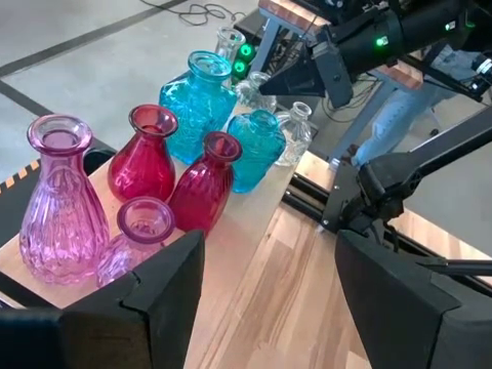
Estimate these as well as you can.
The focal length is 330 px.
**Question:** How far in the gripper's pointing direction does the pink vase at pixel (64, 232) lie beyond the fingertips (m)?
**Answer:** Around 0.120 meters.

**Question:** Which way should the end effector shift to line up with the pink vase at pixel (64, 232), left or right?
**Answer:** Left.

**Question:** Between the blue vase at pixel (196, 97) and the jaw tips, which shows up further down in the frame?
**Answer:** The jaw tips.

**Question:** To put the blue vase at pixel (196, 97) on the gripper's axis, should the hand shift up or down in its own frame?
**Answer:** Up.

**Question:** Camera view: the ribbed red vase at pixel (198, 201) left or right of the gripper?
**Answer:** Left.

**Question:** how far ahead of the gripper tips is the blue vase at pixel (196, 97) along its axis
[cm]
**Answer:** Around 26.4 centimeters.

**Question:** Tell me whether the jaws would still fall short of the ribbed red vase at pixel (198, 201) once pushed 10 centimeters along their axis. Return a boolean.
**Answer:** True

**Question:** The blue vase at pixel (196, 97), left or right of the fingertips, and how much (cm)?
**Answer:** Left 6.2 centimeters.

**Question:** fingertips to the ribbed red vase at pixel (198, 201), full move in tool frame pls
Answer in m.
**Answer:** Left 0.055 meters; down 0.066 meters; forward 0.197 meters.

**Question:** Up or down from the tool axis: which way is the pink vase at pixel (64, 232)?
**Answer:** Down.

